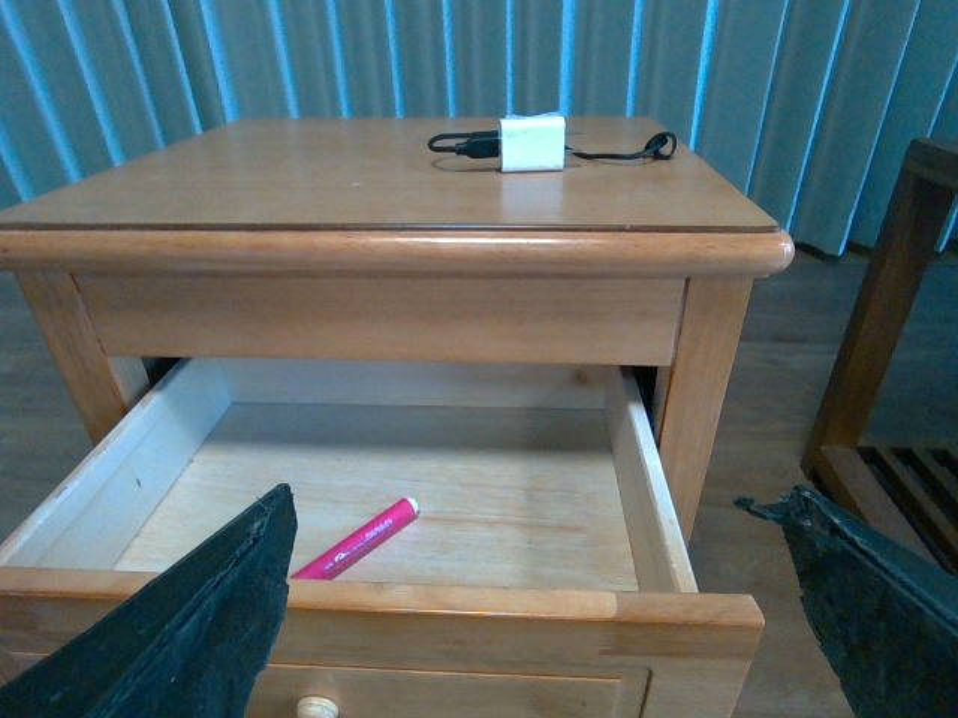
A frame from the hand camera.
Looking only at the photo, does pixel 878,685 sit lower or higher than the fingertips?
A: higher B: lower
B: lower

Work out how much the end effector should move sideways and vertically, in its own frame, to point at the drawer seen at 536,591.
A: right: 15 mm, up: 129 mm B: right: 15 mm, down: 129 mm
B: right: 15 mm, down: 129 mm

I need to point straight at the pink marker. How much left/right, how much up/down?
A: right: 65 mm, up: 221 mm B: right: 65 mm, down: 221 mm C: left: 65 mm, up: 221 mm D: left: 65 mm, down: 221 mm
D: left: 65 mm, down: 221 mm

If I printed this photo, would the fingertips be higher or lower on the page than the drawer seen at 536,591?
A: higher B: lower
A: higher

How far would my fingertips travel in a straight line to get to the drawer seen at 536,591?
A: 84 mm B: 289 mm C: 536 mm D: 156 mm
D: 156 mm

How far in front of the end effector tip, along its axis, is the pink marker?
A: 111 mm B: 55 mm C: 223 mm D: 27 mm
C: 223 mm

